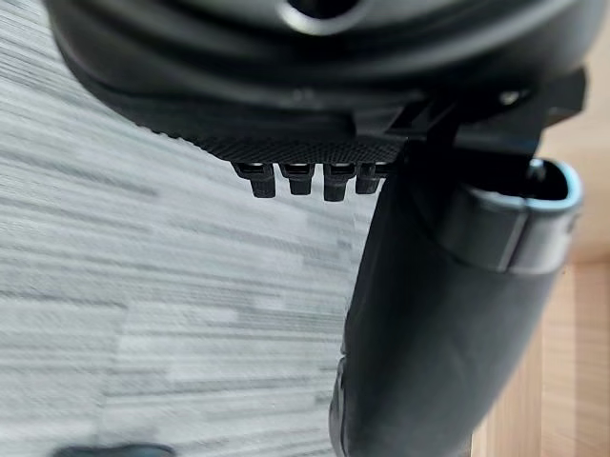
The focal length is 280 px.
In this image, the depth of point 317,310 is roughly 708 millimetres.
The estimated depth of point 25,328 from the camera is 419 millimetres.
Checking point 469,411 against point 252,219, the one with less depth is point 469,411.
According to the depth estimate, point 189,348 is 541 millimetres from the camera.
